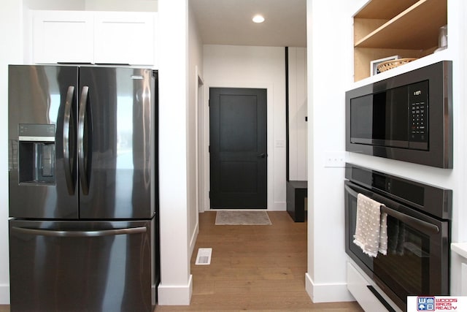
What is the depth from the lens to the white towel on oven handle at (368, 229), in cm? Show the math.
Edge pixels: (373, 199), (369, 256)
Real size across the view ≈ 31.7 cm
Size in pixels = √((373 − 369)² + (256 − 199)²) = 57 px
Focal length ≈ 270 px
Distance = focal length × real size / size in pixels = 270 × 31.7 / 57 = 150.2 cm
